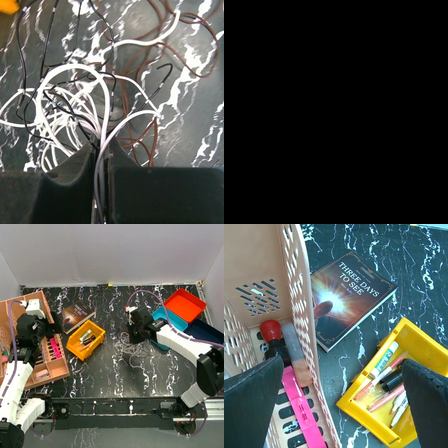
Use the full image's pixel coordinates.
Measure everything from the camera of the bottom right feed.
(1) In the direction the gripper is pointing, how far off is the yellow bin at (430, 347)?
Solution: roughly 12.6 centimeters
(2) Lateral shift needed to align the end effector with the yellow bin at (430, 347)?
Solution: right: 15.0 centimeters
